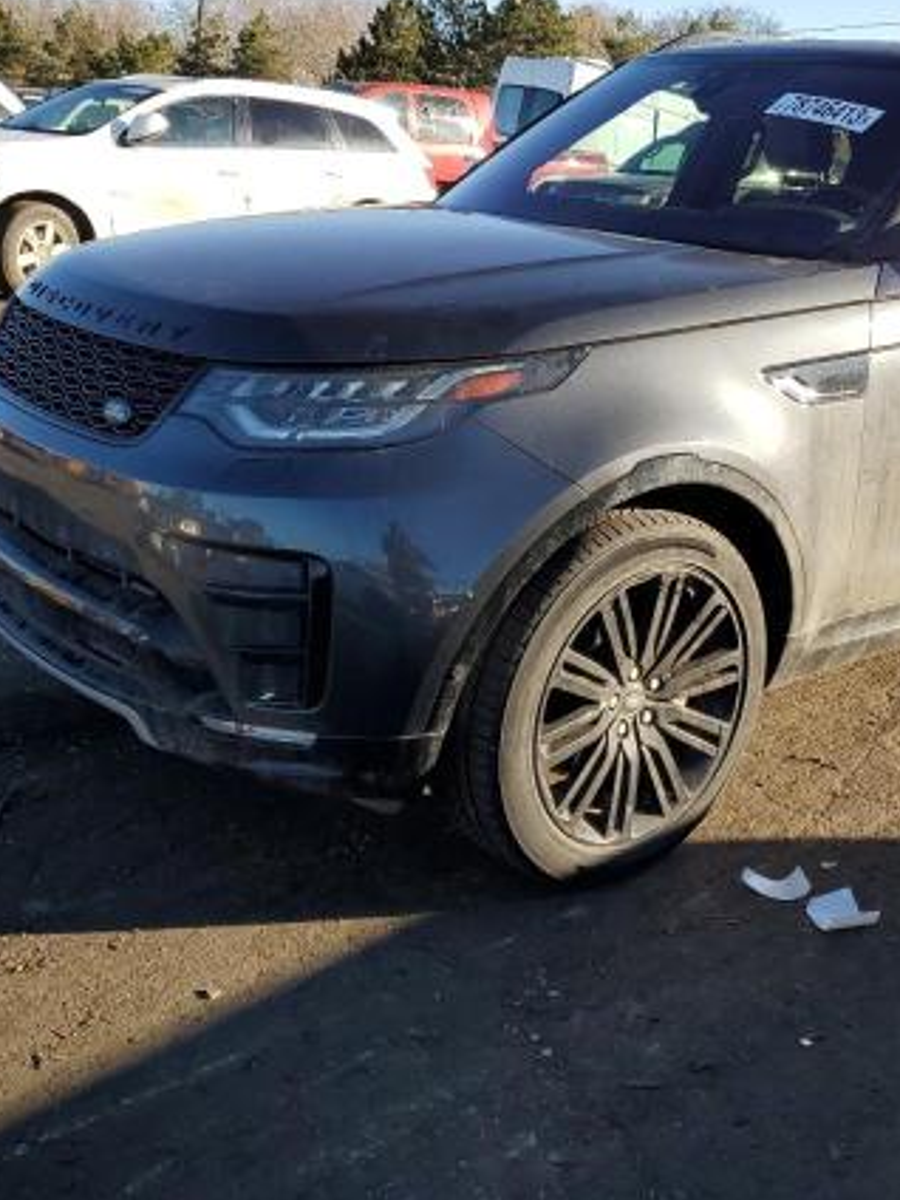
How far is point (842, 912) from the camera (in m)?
3.356
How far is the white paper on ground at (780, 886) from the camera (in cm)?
346.5
